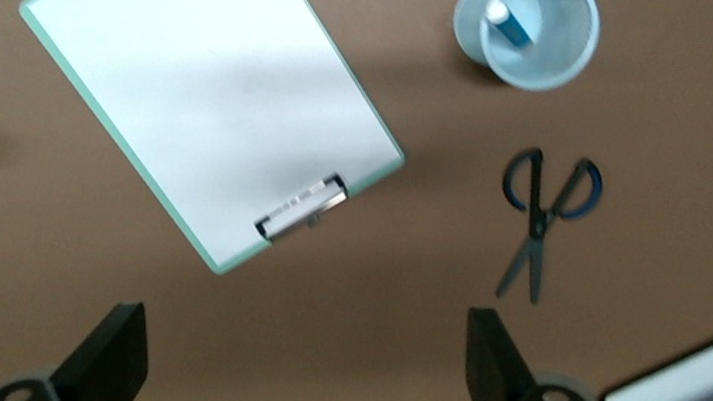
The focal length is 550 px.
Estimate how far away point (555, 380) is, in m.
0.582
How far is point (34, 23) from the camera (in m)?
0.487
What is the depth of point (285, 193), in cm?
52.6
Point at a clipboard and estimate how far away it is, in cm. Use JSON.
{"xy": [184, 33], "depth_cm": 49.2}
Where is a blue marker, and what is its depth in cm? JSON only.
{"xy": [500, 13], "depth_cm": 38.4}
